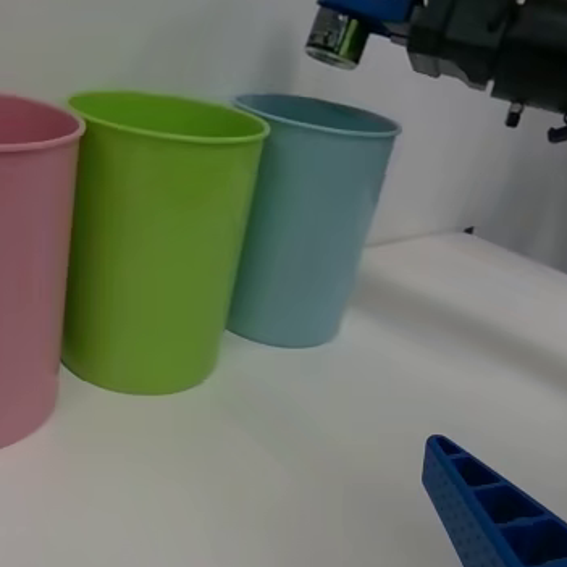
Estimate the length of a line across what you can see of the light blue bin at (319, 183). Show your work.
True size ≈ 25.2 cm
Edge pixels: (310, 345), (317, 98)
Apparent size = √((317 − 310)² + (345 − 98)²) = 247 px
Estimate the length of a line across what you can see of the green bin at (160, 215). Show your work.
True size ≈ 25.7 cm
Edge pixels: (161, 393), (169, 98)
Apparent size = √((169 − 161)² + (393 − 98)²) = 295 px
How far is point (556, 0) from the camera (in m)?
0.40
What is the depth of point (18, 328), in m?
0.41
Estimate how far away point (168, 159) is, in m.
0.43
